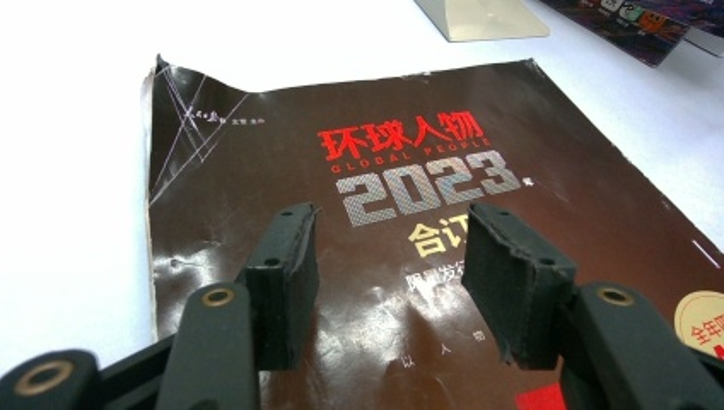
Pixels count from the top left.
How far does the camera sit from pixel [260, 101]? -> 167 millimetres
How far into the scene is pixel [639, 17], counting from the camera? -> 243 millimetres
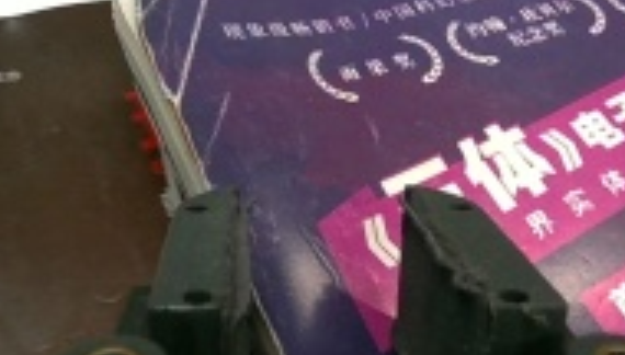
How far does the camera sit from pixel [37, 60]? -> 158 millimetres
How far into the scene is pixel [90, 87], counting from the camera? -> 157 millimetres
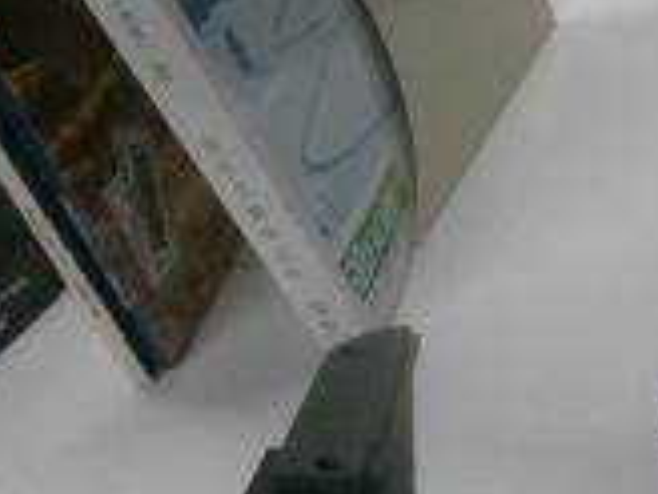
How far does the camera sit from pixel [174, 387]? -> 275 millimetres
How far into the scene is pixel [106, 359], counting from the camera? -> 311 millimetres
